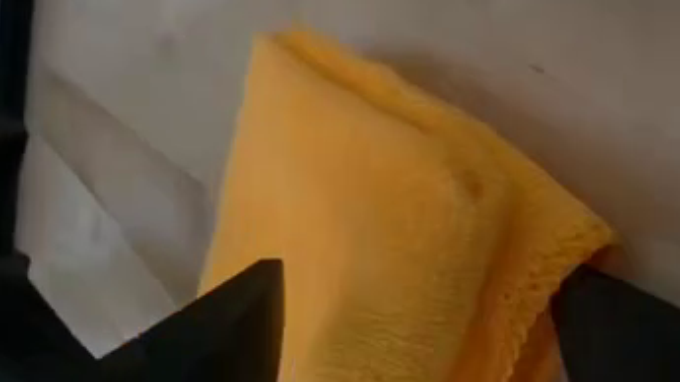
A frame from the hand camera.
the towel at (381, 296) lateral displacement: 1 cm left
